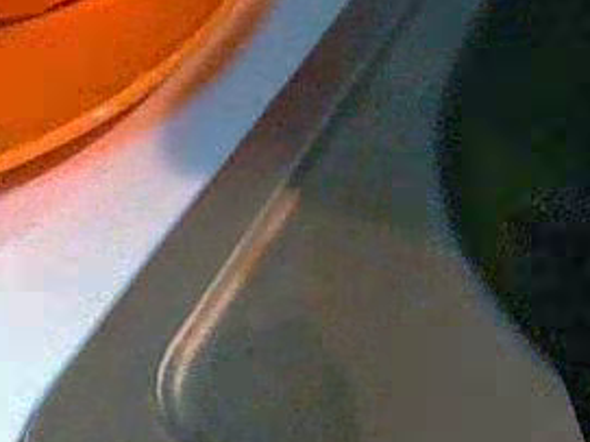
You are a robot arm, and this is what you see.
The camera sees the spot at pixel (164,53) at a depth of 23.7 centimetres.
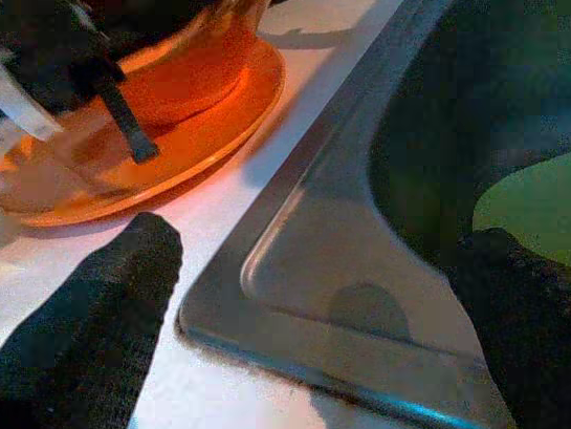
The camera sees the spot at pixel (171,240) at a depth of 9.6 centimetres.
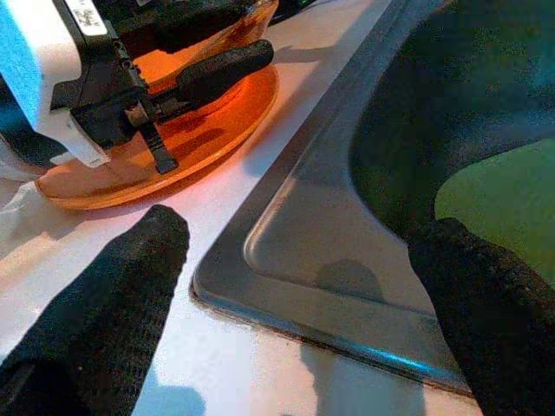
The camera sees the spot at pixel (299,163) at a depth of 20.3 centimetres.
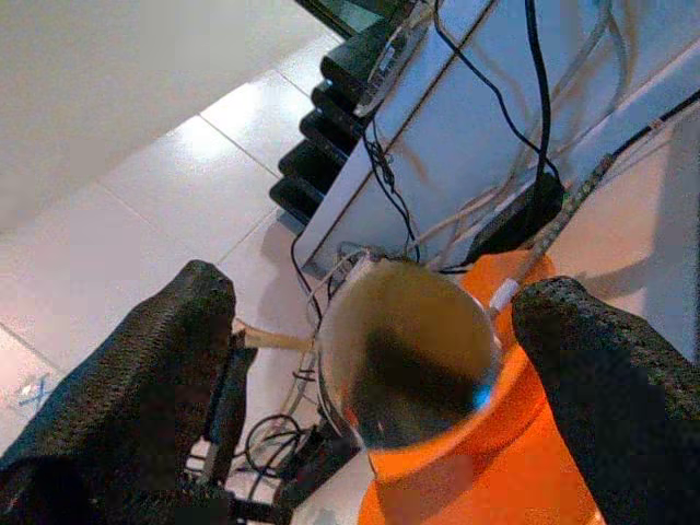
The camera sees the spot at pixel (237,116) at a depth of 100.7 centimetres.
